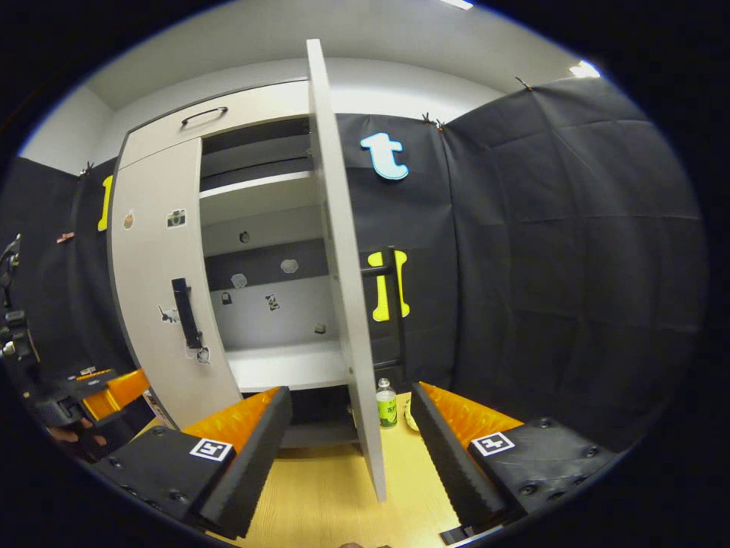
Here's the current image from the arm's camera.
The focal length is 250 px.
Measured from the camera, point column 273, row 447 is 9cm away.
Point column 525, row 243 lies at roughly 79cm from the camera.
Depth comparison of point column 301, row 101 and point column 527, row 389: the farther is point column 527, row 389.
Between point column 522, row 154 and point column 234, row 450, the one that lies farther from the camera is point column 522, row 154.
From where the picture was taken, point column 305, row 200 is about 62cm away.
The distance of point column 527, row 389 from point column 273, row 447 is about 110cm.
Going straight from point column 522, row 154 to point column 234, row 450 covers 112cm.
